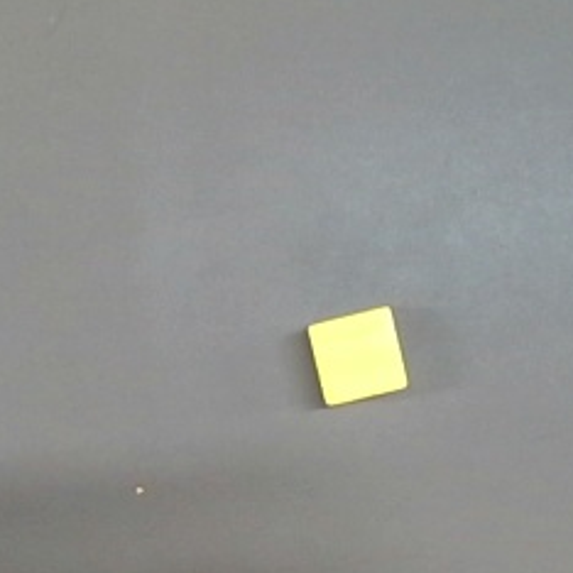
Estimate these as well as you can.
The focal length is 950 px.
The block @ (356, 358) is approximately 2.2 inches in width.
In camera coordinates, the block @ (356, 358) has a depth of 22.2 inches.
